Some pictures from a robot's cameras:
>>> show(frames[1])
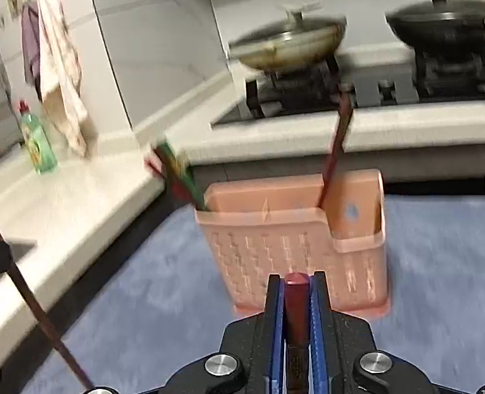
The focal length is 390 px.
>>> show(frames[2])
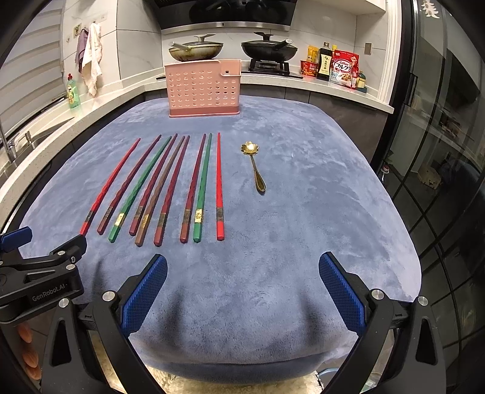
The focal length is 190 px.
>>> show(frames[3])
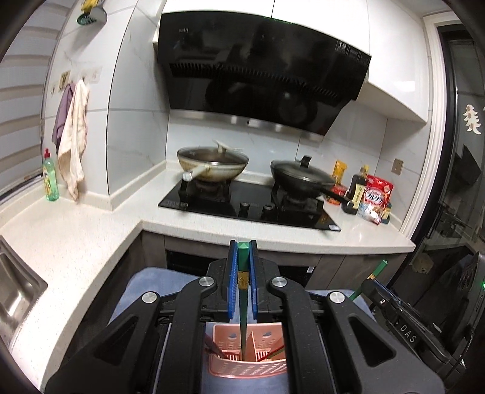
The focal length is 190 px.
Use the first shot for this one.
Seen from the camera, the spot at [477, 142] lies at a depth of 64.6 centimetres.
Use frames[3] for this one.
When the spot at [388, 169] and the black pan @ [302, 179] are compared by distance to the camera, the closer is the black pan @ [302, 179].
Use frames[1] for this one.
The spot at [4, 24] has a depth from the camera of 94.0 centimetres.
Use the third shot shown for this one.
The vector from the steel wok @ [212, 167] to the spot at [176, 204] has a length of 20.3 centimetres.
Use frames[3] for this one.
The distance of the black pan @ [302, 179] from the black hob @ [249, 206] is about 24.1 centimetres.
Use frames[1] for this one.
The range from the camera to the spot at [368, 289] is 38.9 centimetres.
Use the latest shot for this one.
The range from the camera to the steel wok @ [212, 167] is 69.8 centimetres.
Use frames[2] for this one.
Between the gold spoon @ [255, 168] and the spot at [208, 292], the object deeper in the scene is the gold spoon @ [255, 168].
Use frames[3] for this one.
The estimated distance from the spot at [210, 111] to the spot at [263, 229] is 67.6 centimetres.
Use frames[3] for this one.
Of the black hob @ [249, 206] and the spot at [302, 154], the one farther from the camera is the spot at [302, 154].
